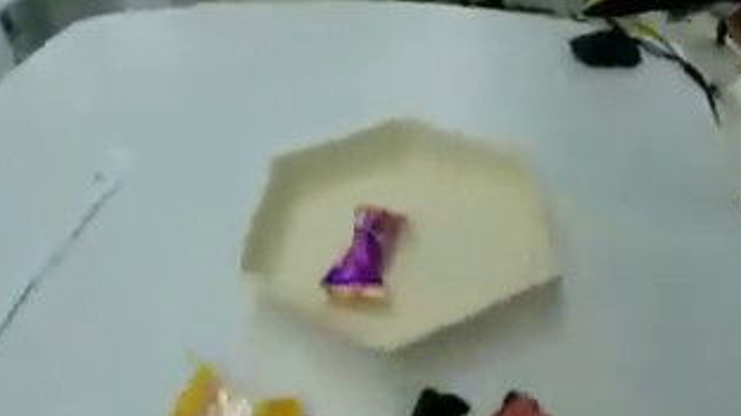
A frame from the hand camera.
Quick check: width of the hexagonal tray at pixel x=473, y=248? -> To fit around the hexagonal tray at pixel x=473, y=248, the fingers should spread 206 millimeters.
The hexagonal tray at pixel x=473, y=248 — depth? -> Looking through the camera, the hexagonal tray at pixel x=473, y=248 is about 345 millimeters away.
